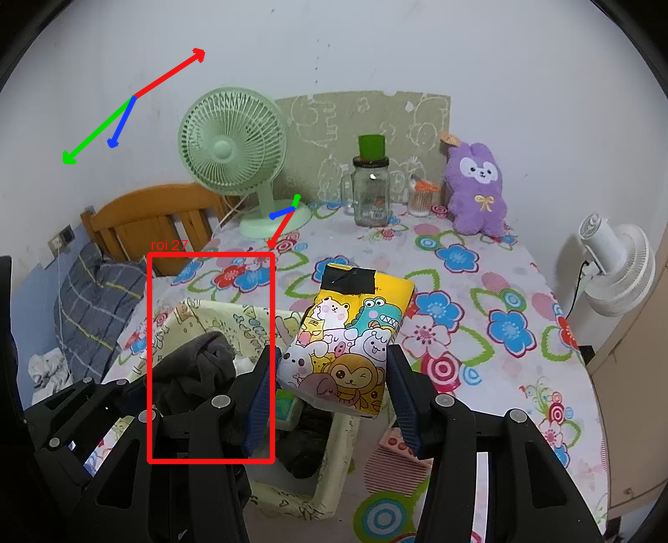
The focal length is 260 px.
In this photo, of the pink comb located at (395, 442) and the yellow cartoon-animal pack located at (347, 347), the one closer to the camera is the yellow cartoon-animal pack.
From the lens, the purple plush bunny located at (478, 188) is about 43.3cm away.
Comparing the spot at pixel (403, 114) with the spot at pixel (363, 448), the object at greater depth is the spot at pixel (403, 114).
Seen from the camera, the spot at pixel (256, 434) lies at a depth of 7.4cm.
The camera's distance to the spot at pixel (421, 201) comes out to 52.3cm.
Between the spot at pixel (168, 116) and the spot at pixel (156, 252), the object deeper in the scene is the spot at pixel (156, 252).
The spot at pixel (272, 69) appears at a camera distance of 43.3cm.
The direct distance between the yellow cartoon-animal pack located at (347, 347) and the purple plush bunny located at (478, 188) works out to 48.7cm.
